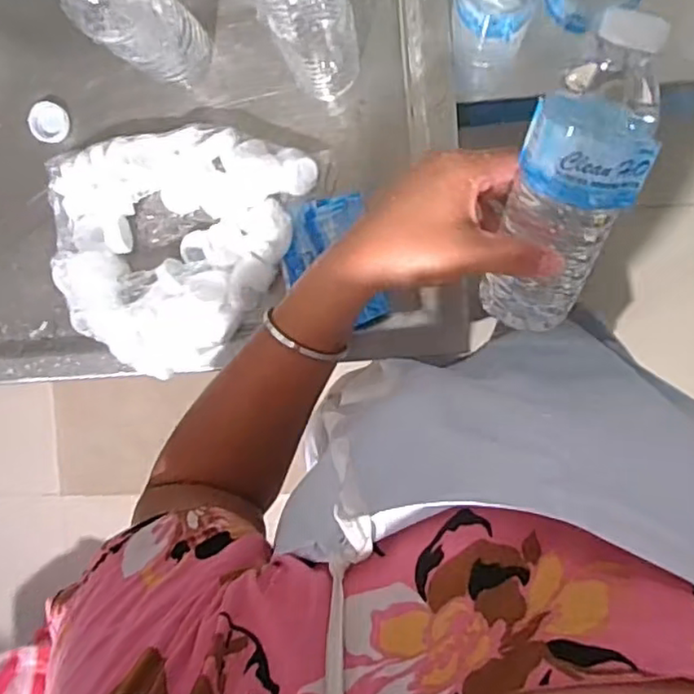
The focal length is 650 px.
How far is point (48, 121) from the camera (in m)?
0.540
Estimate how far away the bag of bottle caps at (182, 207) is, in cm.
52.8
